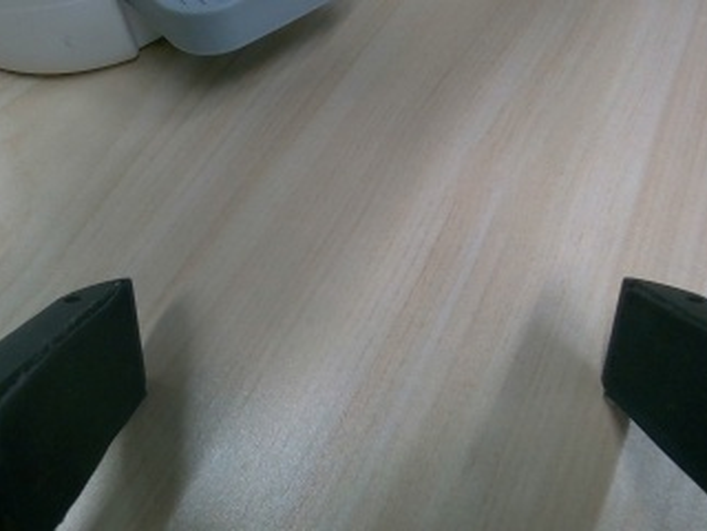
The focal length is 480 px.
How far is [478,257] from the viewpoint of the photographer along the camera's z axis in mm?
114

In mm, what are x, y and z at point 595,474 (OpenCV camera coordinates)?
(46, 40, 93)

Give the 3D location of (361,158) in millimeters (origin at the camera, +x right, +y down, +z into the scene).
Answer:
(2, -28, 125)

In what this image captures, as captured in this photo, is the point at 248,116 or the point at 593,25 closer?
the point at 248,116

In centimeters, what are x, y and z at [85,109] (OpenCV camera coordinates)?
(-7.4, -4.3, 12.8)

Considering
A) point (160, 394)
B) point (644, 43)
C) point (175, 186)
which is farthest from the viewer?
point (644, 43)

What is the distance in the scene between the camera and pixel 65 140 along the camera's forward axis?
12.3 cm

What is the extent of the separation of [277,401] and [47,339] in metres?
0.05

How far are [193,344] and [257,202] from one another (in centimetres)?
3.8

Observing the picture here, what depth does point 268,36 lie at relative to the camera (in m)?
0.14

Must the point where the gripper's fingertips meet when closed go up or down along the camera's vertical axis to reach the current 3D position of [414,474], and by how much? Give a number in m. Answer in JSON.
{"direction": "down", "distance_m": 0.032}

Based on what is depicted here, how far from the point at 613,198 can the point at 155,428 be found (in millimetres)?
119

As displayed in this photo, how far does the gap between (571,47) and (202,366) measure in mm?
140

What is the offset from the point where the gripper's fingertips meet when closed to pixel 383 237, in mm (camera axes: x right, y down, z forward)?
(4, -14, 1)

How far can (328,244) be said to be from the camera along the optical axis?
113 millimetres

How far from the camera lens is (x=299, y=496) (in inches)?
3.46

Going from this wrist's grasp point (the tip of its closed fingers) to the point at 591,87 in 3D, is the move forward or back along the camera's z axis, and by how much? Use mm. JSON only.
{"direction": "forward", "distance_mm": 28}

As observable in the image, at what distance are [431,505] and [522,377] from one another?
0.03 meters

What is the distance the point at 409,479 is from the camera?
9.1 centimetres

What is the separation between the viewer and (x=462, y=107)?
13.5 centimetres

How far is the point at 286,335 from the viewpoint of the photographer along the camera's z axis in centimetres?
10.2

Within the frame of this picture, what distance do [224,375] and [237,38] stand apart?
0.07m

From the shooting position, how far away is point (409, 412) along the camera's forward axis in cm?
9.6

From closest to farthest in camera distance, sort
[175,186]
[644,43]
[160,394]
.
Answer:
[160,394] → [175,186] → [644,43]

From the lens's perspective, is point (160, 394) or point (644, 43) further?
point (644, 43)

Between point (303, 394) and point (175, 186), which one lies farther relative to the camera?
point (175, 186)

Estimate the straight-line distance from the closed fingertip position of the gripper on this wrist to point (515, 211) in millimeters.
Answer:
43
